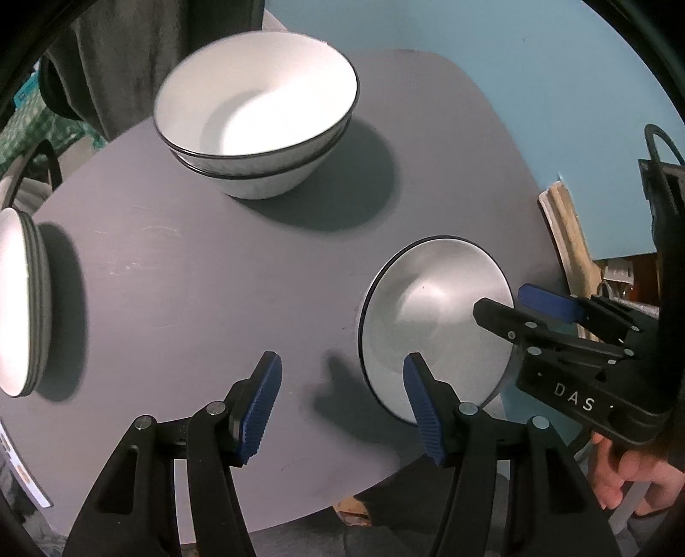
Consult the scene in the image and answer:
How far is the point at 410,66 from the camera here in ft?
0.631

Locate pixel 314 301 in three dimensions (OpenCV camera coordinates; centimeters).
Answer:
(-1.7, 0.8, 16.7)

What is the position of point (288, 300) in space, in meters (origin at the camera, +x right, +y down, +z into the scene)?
(-0.034, 0.007, 0.164)

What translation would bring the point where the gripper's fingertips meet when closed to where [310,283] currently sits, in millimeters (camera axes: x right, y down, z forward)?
(-20, -38, 37)

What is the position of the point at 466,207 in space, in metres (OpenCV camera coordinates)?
(0.105, -0.069, 0.197)

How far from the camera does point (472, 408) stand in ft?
0.227

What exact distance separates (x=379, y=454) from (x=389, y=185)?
0.203 metres

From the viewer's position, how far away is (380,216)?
180mm

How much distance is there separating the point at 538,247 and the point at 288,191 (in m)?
0.249

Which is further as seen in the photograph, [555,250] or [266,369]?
[555,250]

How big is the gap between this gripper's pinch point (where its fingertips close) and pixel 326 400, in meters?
0.055

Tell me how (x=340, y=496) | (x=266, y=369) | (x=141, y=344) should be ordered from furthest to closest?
1. (x=340, y=496)
2. (x=141, y=344)
3. (x=266, y=369)

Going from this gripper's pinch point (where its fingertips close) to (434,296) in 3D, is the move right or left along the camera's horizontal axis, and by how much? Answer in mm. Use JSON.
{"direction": "right", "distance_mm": 64}

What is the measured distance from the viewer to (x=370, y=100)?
0.182 m

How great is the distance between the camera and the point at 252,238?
6.31 inches

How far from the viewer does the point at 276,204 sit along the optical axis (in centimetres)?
16.4

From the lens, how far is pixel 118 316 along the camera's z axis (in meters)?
0.136

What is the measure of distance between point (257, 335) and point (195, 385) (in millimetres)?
58

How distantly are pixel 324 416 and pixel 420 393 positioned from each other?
101 mm

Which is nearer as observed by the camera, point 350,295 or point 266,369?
point 266,369

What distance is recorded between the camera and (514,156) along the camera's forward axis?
0.220 meters

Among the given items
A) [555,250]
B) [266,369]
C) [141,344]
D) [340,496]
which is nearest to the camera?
[266,369]

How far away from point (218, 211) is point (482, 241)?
206 millimetres

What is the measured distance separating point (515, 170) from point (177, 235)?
0.317m

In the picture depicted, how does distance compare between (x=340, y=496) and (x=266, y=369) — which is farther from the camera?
(x=340, y=496)

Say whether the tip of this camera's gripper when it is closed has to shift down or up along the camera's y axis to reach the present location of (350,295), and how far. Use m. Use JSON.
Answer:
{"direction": "up", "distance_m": 0.030}

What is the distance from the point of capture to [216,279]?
6.07 inches
